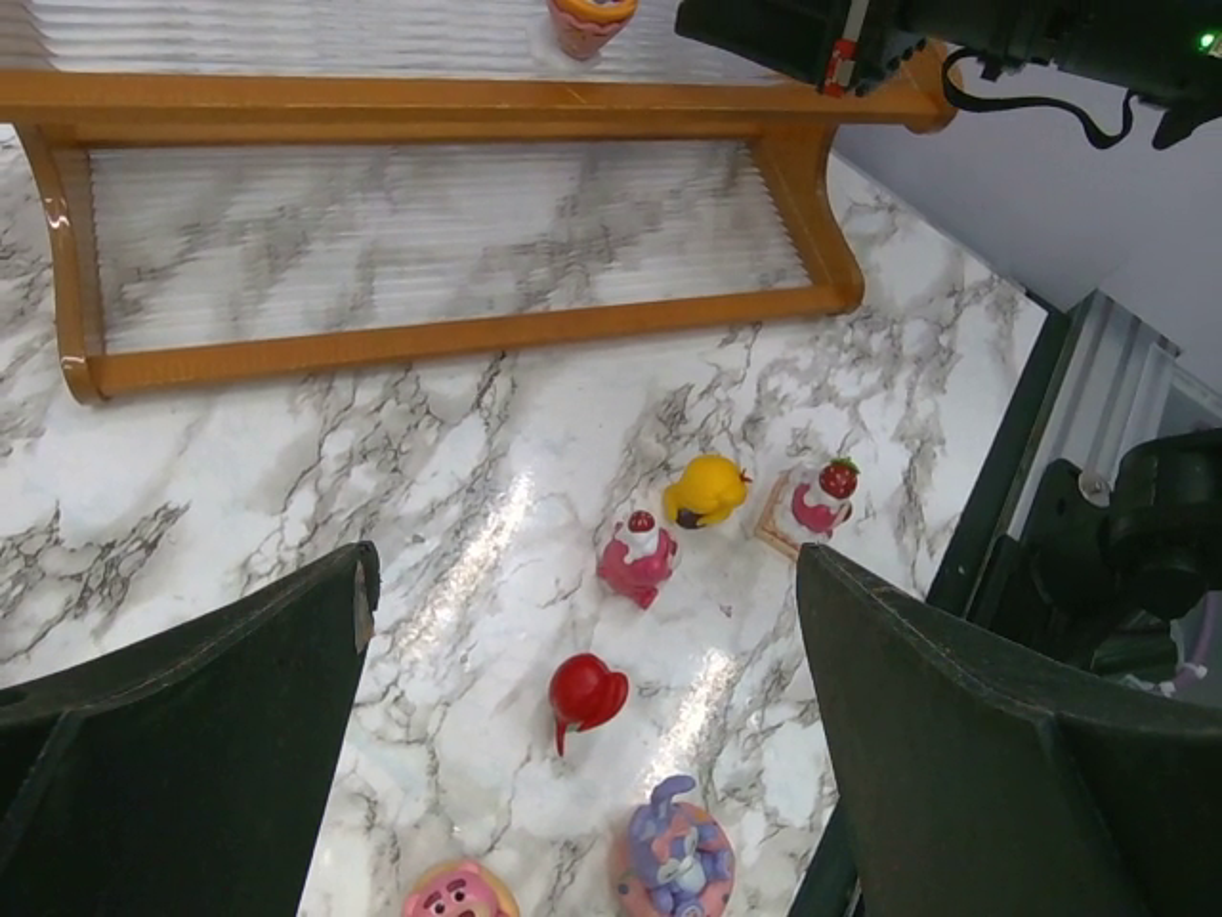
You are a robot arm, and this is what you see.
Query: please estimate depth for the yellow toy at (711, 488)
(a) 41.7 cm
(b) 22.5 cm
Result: (a) 41.7 cm
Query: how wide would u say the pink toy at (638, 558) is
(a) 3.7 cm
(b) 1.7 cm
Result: (a) 3.7 cm
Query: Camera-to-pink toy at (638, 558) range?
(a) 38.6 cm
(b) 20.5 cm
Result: (a) 38.6 cm
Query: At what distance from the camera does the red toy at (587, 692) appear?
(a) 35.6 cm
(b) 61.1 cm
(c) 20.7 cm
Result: (a) 35.6 cm
